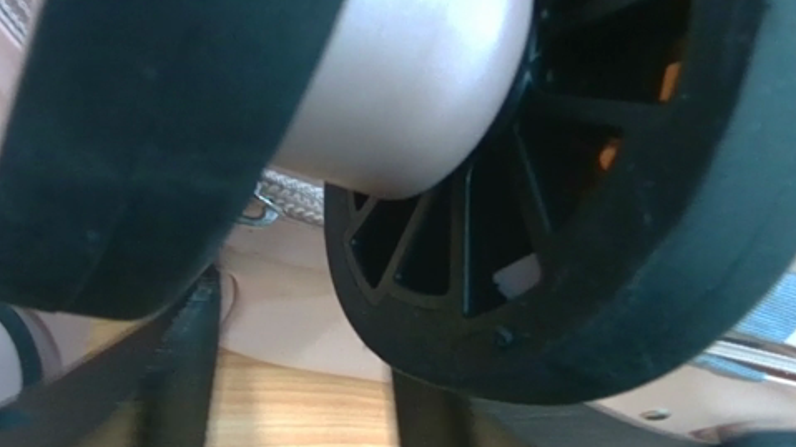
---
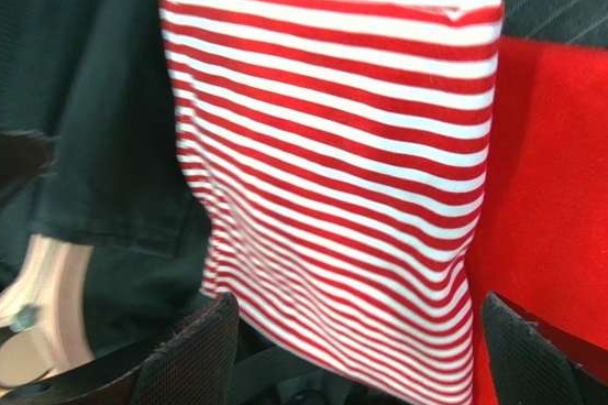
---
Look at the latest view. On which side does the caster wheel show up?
left
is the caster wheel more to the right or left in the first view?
right
